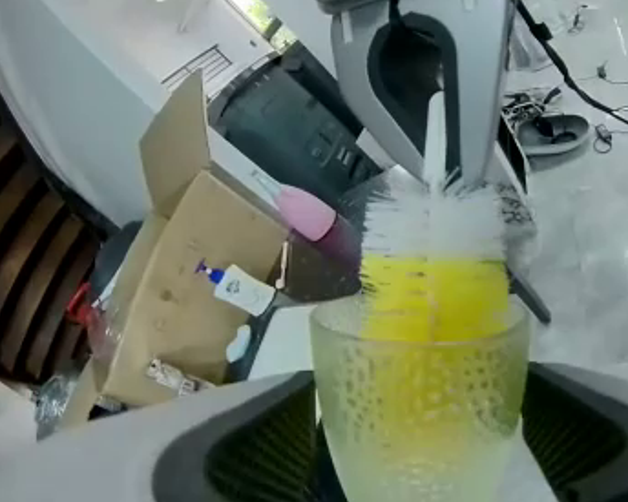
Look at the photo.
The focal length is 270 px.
The z-distance from the camera to the cup at (422,417) is 8 centimeters.
The distance from the camera to the surface at (616,258) is 62 centimeters.
From the lens, the surface at (422,95) is about 13 centimeters away.
The distance of the surface at (599,241) from the cup at (422,417) is about 124 centimeters.
